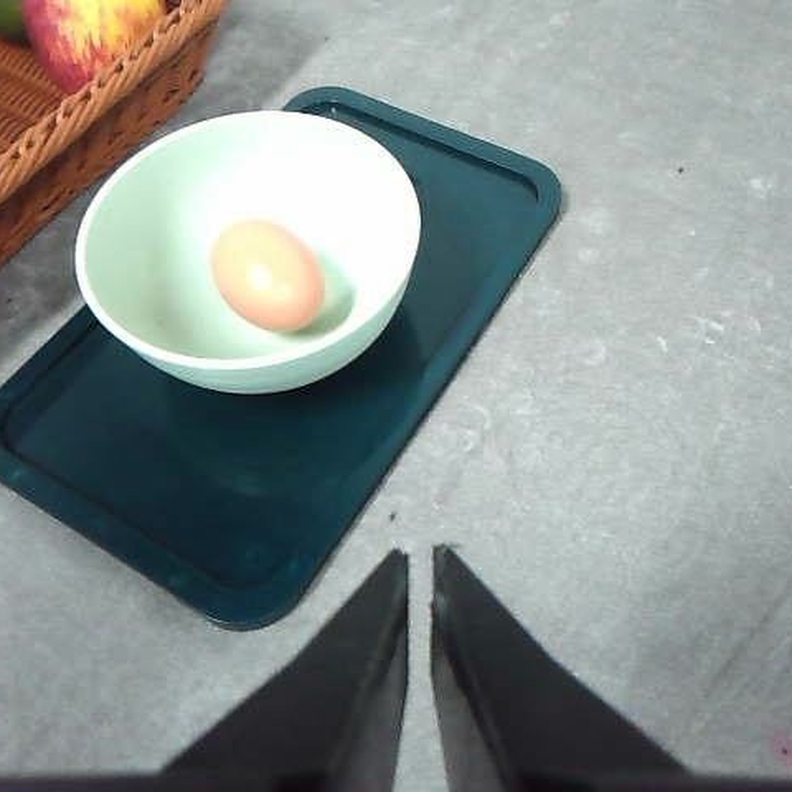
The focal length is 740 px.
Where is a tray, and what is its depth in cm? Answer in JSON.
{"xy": [289, 479], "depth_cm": 30.3}
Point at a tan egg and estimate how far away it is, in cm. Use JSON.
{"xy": [268, 274], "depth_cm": 30.7}
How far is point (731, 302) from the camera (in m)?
0.347
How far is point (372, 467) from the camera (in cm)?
30.1
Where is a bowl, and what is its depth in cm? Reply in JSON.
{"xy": [149, 248], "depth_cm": 31.8}
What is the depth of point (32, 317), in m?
0.351
